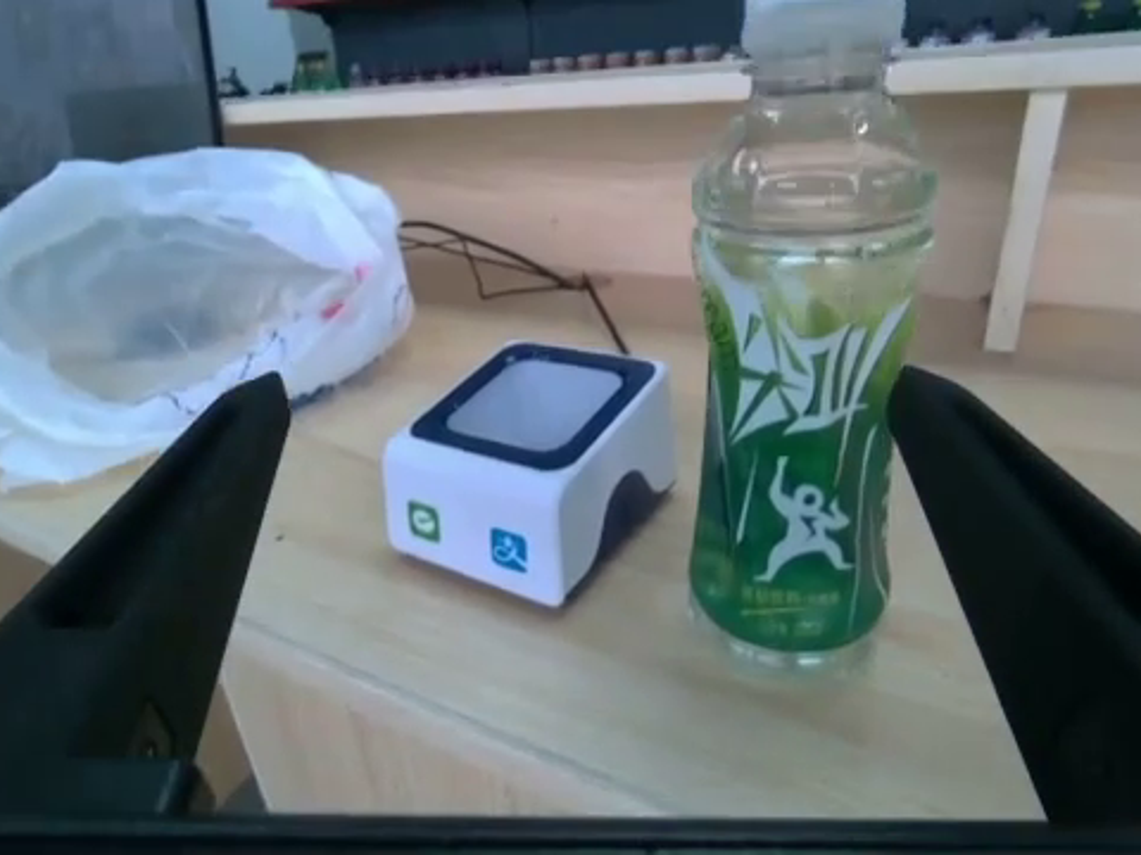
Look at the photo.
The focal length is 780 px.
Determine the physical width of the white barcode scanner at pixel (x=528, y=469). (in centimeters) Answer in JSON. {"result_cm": 13.4}
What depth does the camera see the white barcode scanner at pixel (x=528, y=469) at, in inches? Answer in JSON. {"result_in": 12.4}
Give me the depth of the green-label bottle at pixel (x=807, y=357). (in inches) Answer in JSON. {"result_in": 8.5}
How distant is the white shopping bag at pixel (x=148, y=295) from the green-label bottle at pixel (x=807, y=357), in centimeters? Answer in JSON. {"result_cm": 61.6}
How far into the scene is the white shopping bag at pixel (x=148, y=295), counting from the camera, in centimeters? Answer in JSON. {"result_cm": 66.6}
